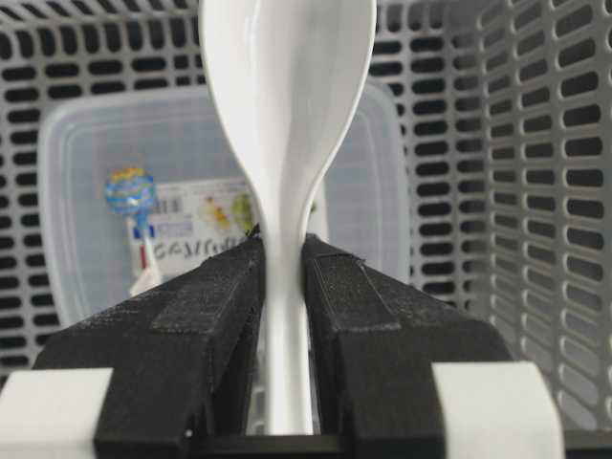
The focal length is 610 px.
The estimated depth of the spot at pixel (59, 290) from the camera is 34.9 cm.
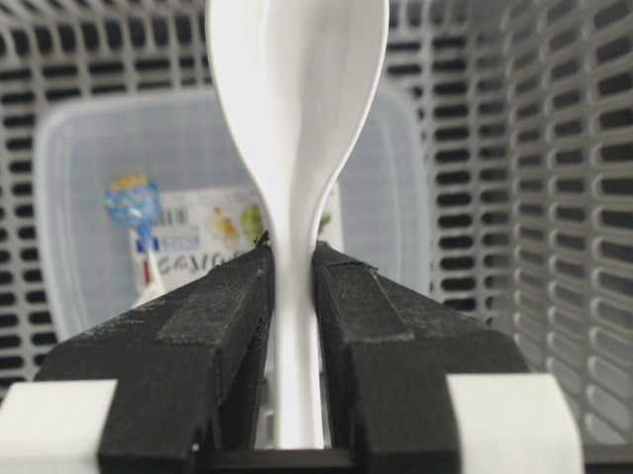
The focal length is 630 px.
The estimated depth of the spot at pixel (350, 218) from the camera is 34.4 cm.
